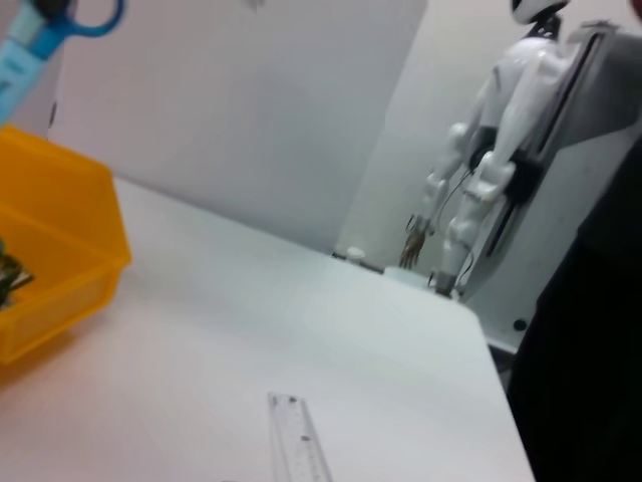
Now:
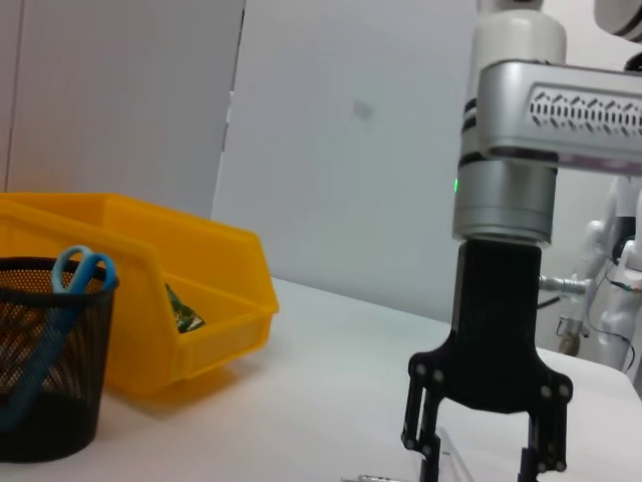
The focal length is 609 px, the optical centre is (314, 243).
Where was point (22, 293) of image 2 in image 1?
out of view
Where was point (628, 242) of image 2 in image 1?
[487, 154]
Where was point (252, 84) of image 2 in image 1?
out of view
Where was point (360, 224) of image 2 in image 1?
[234, 133]
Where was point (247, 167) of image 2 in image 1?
[102, 44]
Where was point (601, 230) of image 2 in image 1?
[462, 135]
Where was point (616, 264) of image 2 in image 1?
[472, 174]
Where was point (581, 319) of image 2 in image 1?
[430, 217]
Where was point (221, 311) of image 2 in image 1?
[57, 256]
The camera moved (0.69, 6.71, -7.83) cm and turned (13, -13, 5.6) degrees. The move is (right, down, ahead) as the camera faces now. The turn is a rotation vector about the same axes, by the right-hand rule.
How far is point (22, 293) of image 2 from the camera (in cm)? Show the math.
Same point in image 1: out of view, so can't triangulate
Estimated depth ≈ 33.8 cm
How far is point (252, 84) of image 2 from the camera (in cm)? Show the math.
Same point in image 1: out of view, so can't triangulate
Estimated depth ≈ 87.8 cm
